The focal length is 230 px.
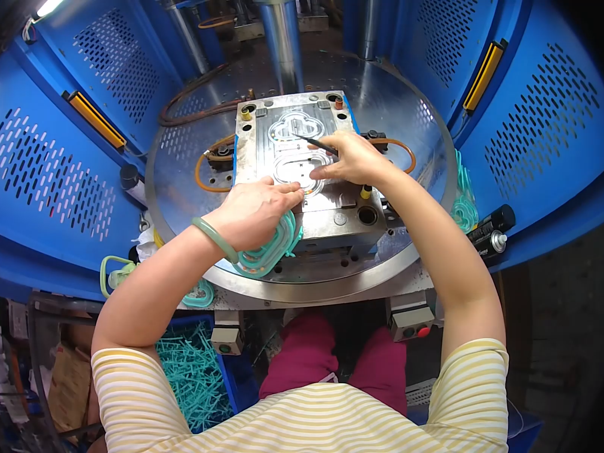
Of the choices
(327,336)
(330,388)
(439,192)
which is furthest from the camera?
(327,336)

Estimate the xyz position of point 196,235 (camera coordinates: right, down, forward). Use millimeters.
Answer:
(-112, 9, 229)

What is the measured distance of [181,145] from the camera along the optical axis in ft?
2.238

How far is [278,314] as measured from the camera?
1.084 m

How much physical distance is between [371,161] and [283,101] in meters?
0.297

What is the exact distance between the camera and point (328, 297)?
0.544 metres

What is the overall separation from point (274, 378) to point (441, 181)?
72.3 cm

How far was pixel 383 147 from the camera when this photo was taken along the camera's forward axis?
1.987 feet

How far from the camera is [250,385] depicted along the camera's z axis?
0.918m

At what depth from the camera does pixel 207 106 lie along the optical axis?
0.753 metres

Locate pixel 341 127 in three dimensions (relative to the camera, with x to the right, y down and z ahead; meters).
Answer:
(0.084, -0.200, 0.437)

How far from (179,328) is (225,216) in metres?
0.909

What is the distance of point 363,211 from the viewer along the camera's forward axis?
0.371 meters

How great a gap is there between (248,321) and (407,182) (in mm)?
1089

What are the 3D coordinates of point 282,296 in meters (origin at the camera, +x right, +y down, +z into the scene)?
(-0.046, 0.169, 0.538)

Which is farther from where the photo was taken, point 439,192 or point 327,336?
point 327,336

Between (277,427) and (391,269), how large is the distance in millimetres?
410

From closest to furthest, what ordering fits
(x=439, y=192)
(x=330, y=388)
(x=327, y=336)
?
1. (x=330, y=388)
2. (x=439, y=192)
3. (x=327, y=336)

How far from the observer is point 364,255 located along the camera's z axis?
0.522 meters

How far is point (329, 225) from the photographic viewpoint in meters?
0.365

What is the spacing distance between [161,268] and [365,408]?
305 millimetres

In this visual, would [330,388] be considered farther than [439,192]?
No
